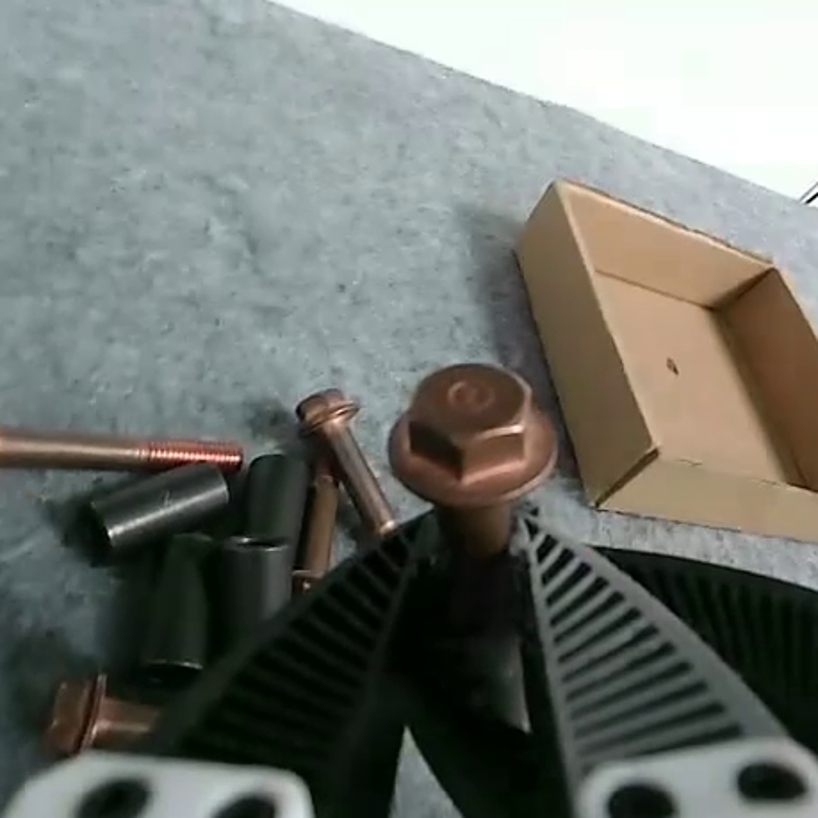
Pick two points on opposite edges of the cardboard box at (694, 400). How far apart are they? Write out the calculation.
Real size ≈ 17.6 cm
Edge pixels: (575, 184), (768, 533)
Apparent size = √((768 − 575)² + (533 − 184)²) = 399 px
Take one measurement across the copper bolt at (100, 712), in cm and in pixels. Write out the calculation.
Real size ≈ 2.0 cm
Edge pixels: (51, 718), (148, 707)
Apparent size = √((148 − 51)² + (718 − 707)²) = 98 px
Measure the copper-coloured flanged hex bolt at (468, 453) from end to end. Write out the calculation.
Real size ≈ 1.9 cm
Edge pixels: (437, 506), (516, 375)
Apparent size = √((516 − 437)² + (506 − 375)²) = 153 px
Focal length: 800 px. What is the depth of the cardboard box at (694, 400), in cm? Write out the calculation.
Distance from the camera = focal length × real size ÷ apparent size = 800 × 17.6 ÷ 399 = 35.3 cm
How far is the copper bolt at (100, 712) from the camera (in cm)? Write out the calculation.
Distance from the camera = focal length × real size ÷ apparent size = 800 × 2.0 ÷ 98 = 16.3 cm
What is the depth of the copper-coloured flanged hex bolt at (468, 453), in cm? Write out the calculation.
Distance from the camera = focal length × real size ÷ apparent size = 800 × 1.9 ÷ 153 = 9.9 cm
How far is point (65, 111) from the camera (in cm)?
28.9
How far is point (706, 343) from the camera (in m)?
0.42
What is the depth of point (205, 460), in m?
0.23
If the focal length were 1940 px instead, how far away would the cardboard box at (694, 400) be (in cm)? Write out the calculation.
Distance from the camera = focal length × real size ÷ apparent size = 1940 × 17.6 ÷ 399 = 85.6 cm
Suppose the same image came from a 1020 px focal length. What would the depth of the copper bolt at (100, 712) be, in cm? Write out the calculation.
Distance from the camera = focal length × real size ÷ apparent size = 1020 × 2.0 ÷ 98 = 20.8 cm
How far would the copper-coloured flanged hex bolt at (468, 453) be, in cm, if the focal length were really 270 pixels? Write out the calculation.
Distance from the camera = focal length × real size ÷ apparent size = 270 × 1.9 ÷ 153 = 3.4 cm
